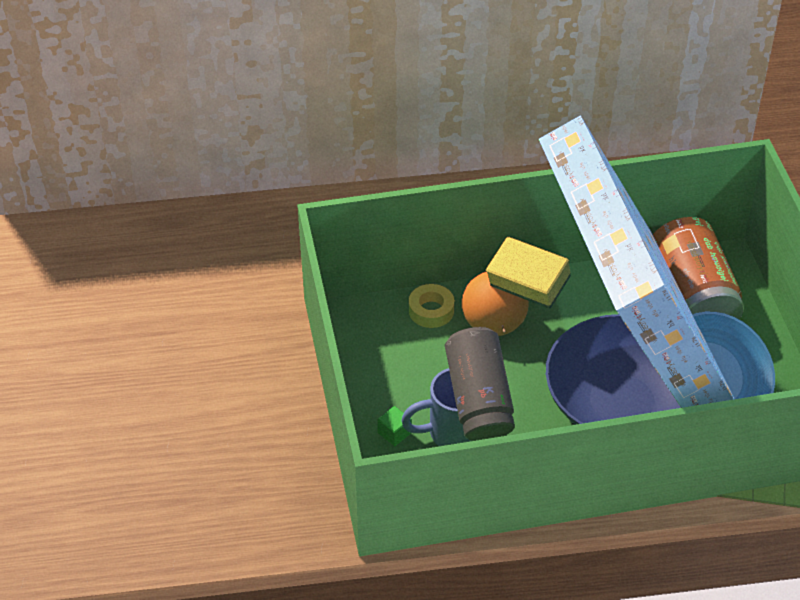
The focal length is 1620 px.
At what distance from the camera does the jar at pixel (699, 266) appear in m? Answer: 2.00
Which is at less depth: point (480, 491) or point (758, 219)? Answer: point (480, 491)
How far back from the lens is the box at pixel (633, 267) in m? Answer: 1.68
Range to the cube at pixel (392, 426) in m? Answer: 1.91
